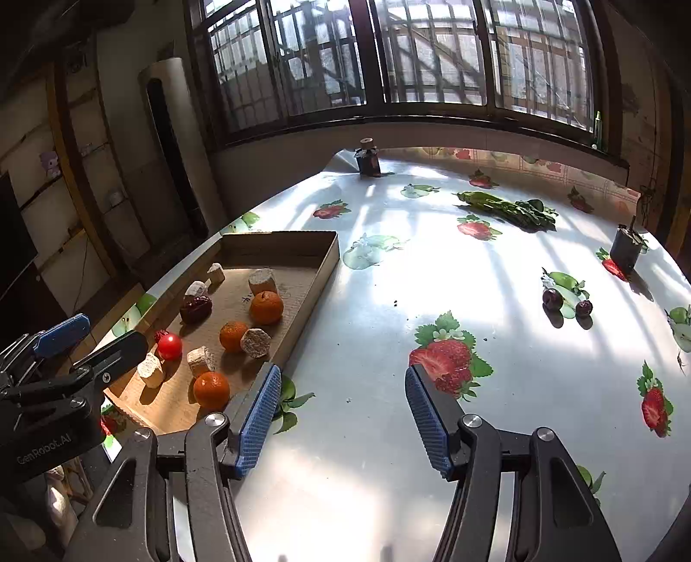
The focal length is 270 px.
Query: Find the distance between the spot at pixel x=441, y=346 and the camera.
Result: The spot at pixel x=441, y=346 has a depth from the camera of 221 millimeters.
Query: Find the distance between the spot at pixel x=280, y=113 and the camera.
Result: The spot at pixel x=280, y=113 has a depth from the camera of 1380 millimeters.
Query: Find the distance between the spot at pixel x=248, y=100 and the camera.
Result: The spot at pixel x=248, y=100 has a depth from the camera of 1479 millimeters.
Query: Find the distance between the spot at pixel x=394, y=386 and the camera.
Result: The spot at pixel x=394, y=386 has a depth from the camera of 201 millimeters.
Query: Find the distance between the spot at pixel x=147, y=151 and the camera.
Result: The spot at pixel x=147, y=151 has a depth from the camera of 1266 millimeters.
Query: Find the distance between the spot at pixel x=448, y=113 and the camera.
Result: The spot at pixel x=448, y=113 has a depth from the camera of 1007 millimeters.
